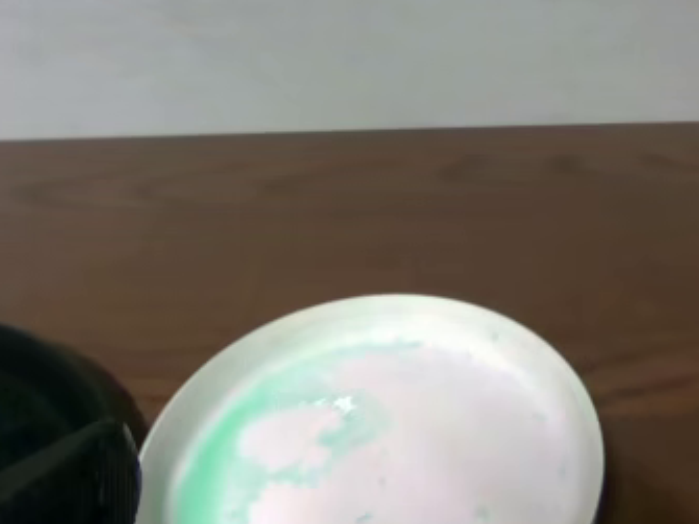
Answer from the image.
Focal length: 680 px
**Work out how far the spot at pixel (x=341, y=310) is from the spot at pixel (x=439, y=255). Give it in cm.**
Approx. 10.6 cm.

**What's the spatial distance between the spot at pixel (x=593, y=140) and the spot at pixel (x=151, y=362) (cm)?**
Approx. 38.7 cm.

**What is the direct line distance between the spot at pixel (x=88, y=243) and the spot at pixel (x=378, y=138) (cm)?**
Approx. 24.5 cm.

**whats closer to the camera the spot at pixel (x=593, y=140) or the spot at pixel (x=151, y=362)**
The spot at pixel (x=151, y=362).

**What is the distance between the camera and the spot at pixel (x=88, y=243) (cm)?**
Approx. 49.8 cm.

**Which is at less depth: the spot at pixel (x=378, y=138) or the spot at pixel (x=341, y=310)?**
The spot at pixel (x=341, y=310).

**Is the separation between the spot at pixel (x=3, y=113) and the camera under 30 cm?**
No.

